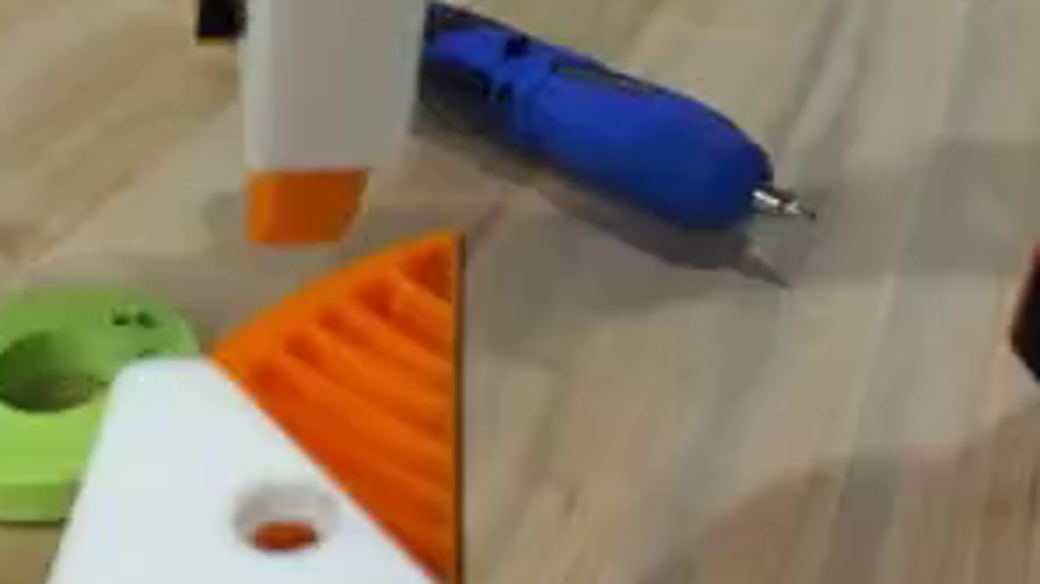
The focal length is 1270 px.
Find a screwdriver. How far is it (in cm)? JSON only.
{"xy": [611, 131], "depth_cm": 48.3}
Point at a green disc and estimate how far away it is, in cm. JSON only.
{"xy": [5, 386], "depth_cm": 38.7}
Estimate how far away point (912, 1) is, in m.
0.672
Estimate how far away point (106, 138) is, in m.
0.527
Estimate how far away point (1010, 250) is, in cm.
48.7
